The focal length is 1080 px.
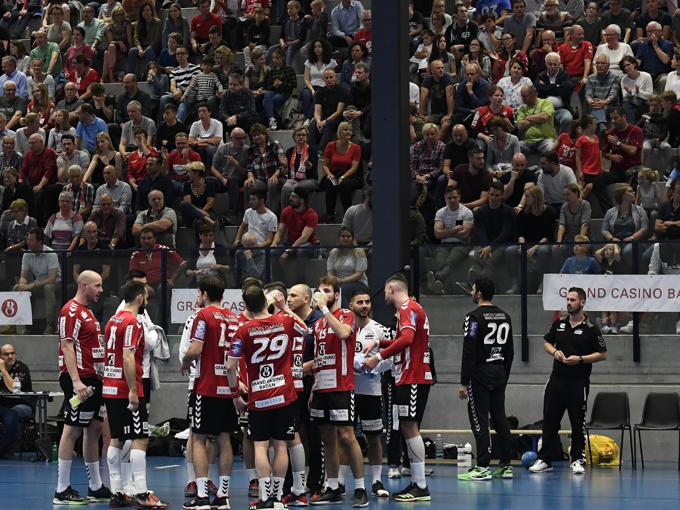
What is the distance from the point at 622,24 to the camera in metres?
20.1

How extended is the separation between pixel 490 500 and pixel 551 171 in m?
7.13

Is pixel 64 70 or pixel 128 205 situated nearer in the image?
pixel 128 205

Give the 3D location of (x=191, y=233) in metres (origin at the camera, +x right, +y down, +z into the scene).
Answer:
(-2.55, -0.36, 18.51)

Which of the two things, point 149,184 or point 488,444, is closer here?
point 488,444

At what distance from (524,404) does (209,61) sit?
30.7 ft

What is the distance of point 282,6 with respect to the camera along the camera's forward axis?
22.2 metres

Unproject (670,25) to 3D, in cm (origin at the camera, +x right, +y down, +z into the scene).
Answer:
(590, -410, 1946)

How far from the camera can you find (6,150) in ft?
66.4

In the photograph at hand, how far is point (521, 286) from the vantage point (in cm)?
1546

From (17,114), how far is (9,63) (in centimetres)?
181

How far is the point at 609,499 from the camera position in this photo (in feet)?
36.8

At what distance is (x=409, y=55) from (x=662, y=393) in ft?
19.6

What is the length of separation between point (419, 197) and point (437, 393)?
10.9 ft

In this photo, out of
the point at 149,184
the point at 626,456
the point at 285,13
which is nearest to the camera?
the point at 626,456

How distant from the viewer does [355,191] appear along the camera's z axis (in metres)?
18.3

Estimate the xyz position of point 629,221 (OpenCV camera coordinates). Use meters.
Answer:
(4.19, -0.49, 15.76)

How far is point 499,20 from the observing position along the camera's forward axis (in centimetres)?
2077

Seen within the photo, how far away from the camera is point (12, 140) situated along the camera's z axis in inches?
786

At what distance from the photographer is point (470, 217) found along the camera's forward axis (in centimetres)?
1650

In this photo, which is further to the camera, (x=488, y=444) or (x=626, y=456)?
(x=626, y=456)

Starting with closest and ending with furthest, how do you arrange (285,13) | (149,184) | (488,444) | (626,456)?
1. (488,444)
2. (626,456)
3. (149,184)
4. (285,13)

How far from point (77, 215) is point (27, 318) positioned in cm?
219
